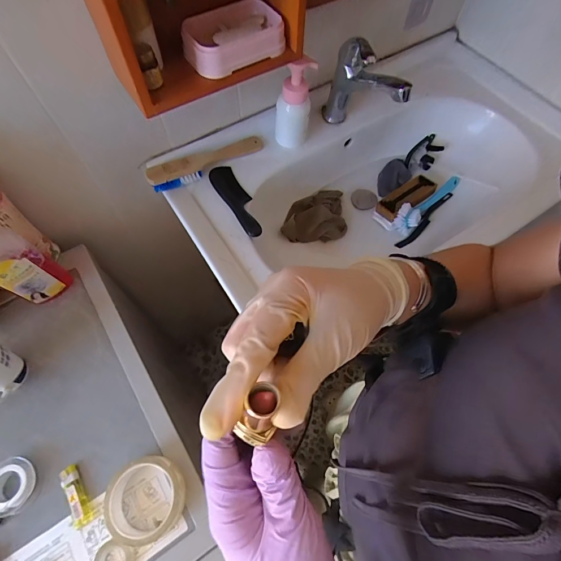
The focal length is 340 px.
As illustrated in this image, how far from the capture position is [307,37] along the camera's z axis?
782mm

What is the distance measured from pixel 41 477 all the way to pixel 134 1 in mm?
613

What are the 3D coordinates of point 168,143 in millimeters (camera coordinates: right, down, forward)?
(-206, -251, 631)

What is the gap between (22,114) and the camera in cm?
47.1

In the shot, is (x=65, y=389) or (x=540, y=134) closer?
(x=65, y=389)

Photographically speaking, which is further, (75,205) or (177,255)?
(177,255)

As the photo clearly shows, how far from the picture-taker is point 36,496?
462 millimetres

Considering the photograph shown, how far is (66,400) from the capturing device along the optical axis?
52.3 centimetres

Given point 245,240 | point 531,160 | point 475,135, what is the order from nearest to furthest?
1. point 245,240
2. point 531,160
3. point 475,135

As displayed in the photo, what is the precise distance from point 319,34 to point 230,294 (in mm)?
642

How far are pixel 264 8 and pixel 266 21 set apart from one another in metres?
0.018

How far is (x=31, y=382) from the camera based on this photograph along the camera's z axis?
1.751 ft

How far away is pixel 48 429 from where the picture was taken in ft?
1.638

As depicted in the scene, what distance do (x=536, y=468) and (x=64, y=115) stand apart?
64.0 cm

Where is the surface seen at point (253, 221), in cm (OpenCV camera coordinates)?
(-4.9, -10.4, 61.0)

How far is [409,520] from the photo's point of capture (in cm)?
24.7

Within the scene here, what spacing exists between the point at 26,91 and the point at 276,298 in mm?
499

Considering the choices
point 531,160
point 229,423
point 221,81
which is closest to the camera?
point 229,423

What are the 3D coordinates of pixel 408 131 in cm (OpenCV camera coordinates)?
(31.1, -36.3, 83.7)

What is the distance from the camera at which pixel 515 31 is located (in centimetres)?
75.3

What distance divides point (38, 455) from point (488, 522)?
55.7 centimetres

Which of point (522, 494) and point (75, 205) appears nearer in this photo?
point (522, 494)

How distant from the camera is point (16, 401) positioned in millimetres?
519
